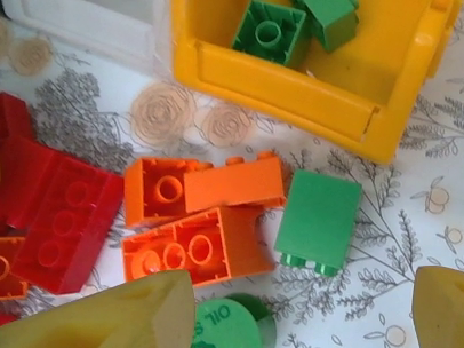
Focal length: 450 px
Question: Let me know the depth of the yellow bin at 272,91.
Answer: 21.4 centimetres

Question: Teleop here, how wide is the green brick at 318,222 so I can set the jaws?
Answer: 3.2 centimetres

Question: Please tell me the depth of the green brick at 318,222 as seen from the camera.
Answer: 19.9 centimetres

